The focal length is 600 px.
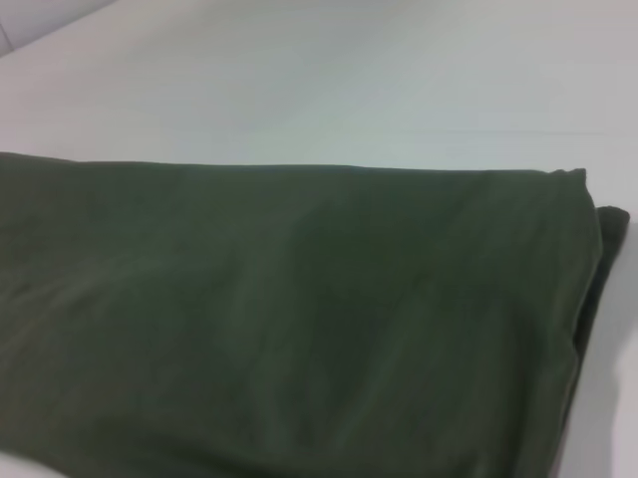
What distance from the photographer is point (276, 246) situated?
1.099 feet

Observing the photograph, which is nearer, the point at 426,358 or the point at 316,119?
the point at 426,358

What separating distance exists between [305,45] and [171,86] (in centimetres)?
15.2

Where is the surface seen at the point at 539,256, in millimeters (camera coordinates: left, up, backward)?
(-102, -8, -288)

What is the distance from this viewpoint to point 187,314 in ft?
1.006

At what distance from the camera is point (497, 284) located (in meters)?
0.278

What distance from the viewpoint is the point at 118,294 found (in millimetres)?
330

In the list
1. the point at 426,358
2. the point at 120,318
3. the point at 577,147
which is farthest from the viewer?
the point at 577,147

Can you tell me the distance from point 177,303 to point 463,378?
152 millimetres

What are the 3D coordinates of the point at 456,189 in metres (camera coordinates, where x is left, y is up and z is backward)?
(-0.075, 0.029, -0.346)

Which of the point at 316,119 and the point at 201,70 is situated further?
the point at 201,70

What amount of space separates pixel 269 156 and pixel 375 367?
0.791ft

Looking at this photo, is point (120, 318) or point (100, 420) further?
point (120, 318)

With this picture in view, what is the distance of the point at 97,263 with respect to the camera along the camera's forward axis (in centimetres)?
36.6

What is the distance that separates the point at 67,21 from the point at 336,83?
666 mm

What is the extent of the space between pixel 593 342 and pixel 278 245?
6.51 inches

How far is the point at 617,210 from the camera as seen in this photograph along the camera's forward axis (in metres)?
0.313

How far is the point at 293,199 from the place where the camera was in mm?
376

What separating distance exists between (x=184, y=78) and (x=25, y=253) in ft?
1.069

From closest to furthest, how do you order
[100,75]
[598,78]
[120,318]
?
[120,318] < [598,78] < [100,75]

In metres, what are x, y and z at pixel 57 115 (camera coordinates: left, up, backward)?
(0.283, 0.133, -0.644)

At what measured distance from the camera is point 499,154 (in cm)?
38.7

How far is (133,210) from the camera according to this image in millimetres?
414
